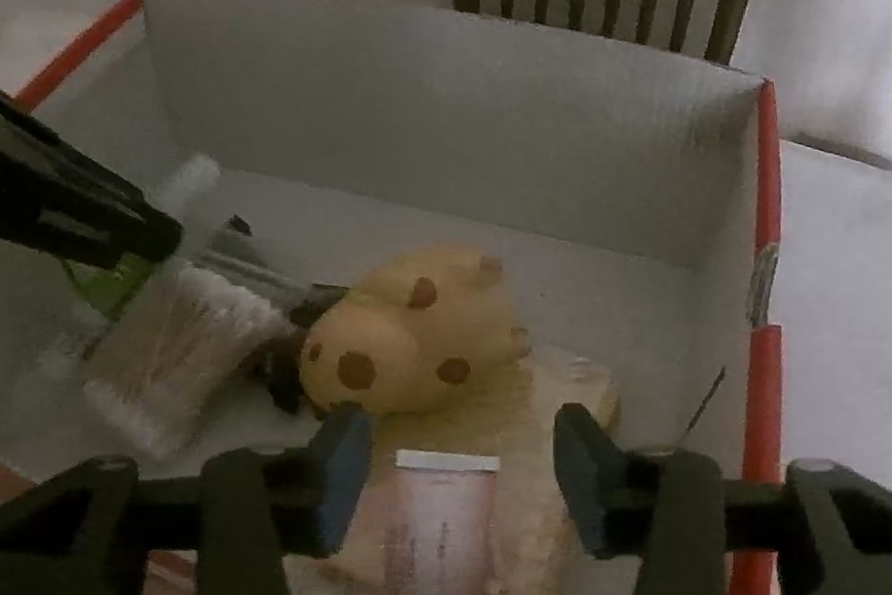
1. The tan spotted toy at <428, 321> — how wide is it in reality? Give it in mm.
47mm
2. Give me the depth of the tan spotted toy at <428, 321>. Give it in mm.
222mm
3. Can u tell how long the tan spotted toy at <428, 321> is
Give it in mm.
71mm
